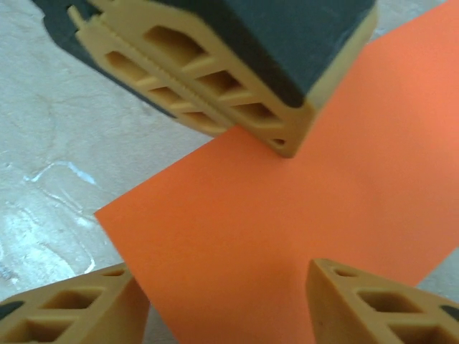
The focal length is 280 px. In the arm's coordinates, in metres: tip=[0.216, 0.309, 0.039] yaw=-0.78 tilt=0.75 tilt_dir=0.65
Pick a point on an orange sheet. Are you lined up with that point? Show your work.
Orange sheet: pixel (287, 222)
Spot straight below the gripper: (229, 272)
Gap right in the picture ≈ 0.019 m
Gap up in the picture ≈ 0.016 m
Picture right, in the arm's axes = (cos(yaw), sin(yaw)) = (cos(-0.78), sin(-0.78)) = (0.711, -0.703)
Picture up, in the arm's axes = (-sin(yaw), cos(yaw)) = (0.703, 0.711)
Move = gap right * picture right + gap up * picture up = 0.019 * (0.711, -0.703) + 0.016 * (0.703, 0.711) = (0.025, -0.002) m
Goal = tip + move = (0.216, 0.309) + (0.025, -0.002) = (0.241, 0.307) m
Distance to move = sqrt(0.025^2 + (-0.002)^2) = 0.025 m
Lined up (within 0.02 m)? 0.025 >= 0.02, so no
